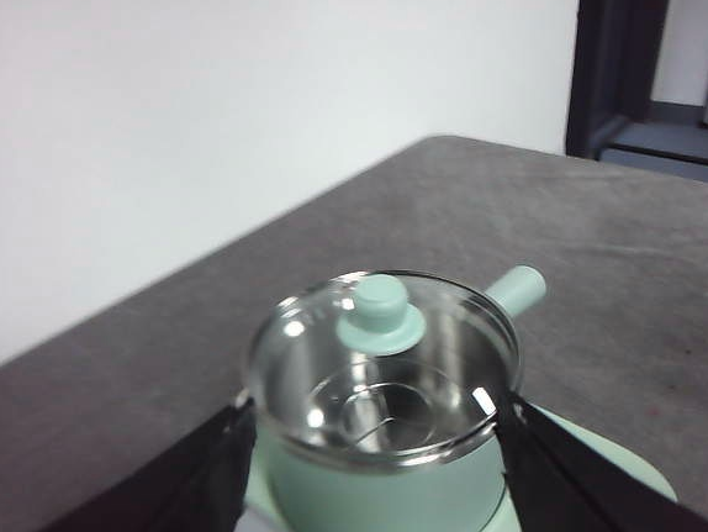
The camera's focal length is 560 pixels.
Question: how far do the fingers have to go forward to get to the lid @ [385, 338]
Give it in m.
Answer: Still 0.164 m.

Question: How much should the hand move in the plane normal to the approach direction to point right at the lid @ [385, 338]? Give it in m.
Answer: Move 0.004 m to the right and 0.065 m down.

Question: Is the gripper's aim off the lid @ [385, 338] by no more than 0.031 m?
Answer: nope

